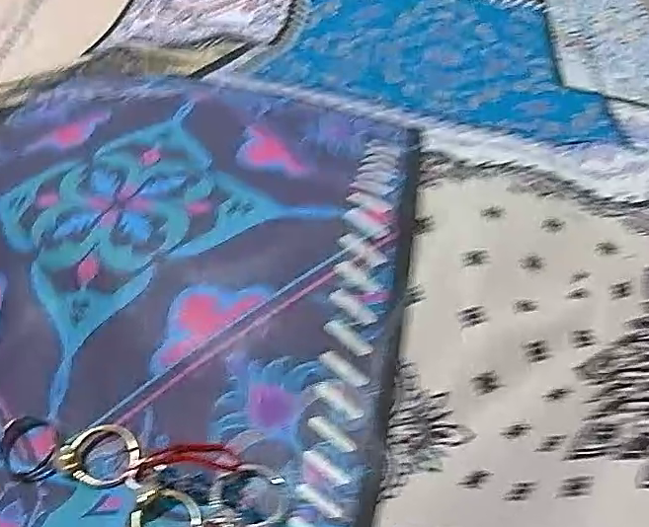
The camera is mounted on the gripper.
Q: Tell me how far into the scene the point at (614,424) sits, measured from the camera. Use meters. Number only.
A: 0.130
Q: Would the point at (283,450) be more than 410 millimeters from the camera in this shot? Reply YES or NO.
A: NO
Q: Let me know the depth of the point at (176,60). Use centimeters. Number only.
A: 37.4
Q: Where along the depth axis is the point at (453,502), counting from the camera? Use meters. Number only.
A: 0.145
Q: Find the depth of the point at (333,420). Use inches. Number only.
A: 6.8
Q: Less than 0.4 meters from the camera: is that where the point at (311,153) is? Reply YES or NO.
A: YES
